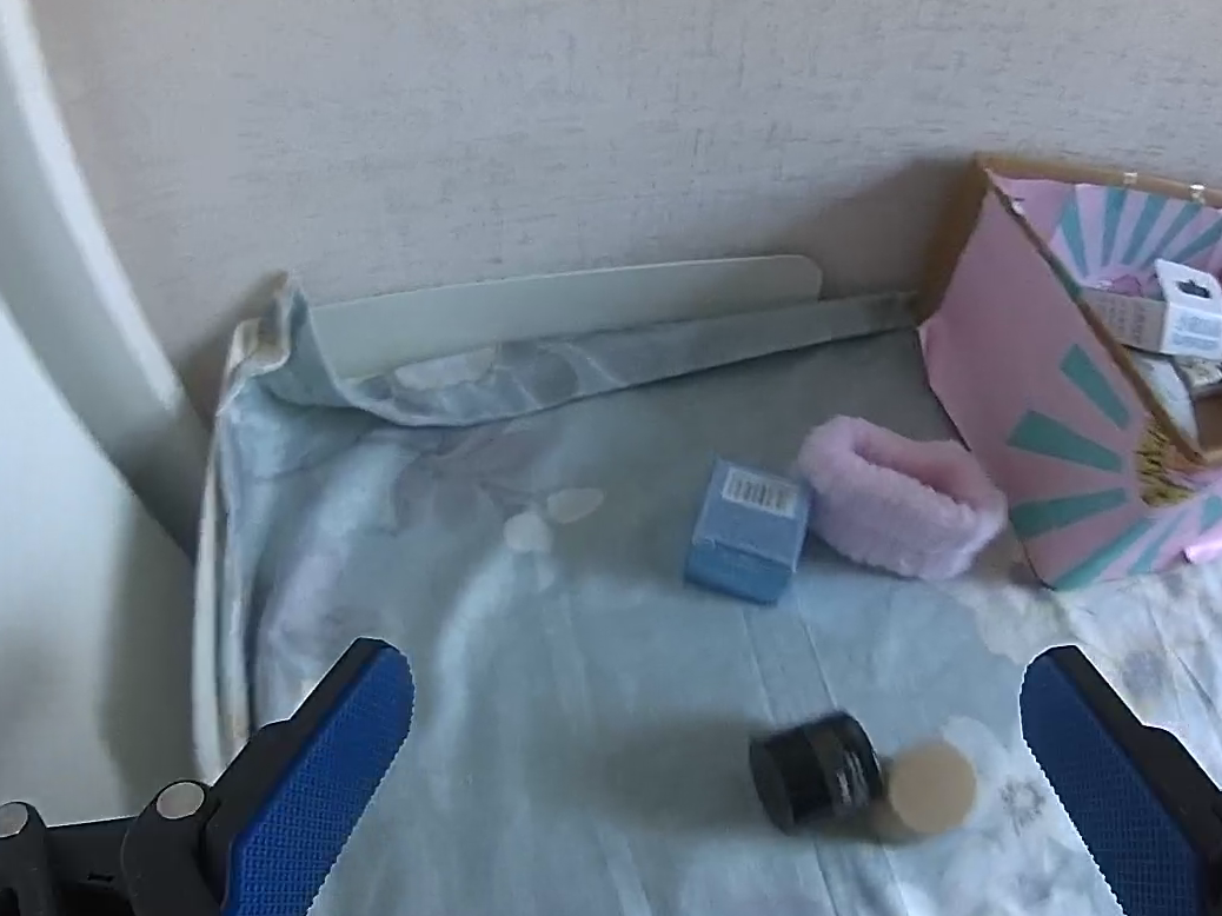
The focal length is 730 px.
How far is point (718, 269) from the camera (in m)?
0.327
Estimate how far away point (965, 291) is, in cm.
30.7
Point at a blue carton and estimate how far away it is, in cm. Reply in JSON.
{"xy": [754, 516], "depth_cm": 25.9}
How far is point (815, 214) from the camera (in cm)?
32.0
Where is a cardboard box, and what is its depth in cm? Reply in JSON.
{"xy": [1107, 490], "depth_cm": 24.5}
